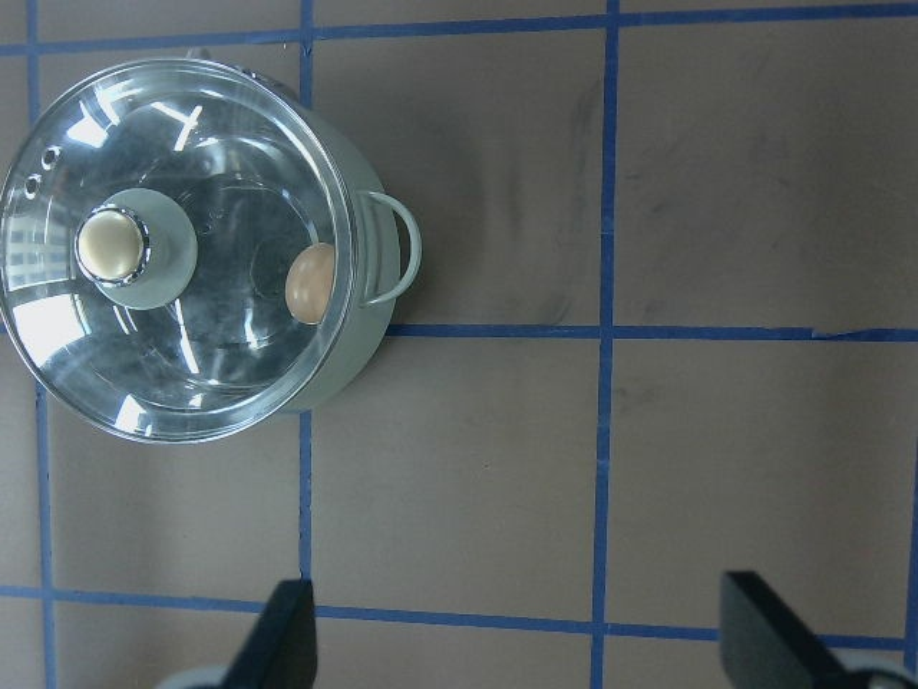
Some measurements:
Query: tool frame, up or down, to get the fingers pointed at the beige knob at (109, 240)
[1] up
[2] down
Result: 1
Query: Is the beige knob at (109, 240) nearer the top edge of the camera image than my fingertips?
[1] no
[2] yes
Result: 2
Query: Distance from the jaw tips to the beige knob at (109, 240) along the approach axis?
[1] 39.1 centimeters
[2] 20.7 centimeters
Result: 2
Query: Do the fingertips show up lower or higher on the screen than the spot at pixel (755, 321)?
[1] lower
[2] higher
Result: 1
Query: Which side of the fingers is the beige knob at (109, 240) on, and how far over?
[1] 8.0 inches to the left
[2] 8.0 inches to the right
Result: 1
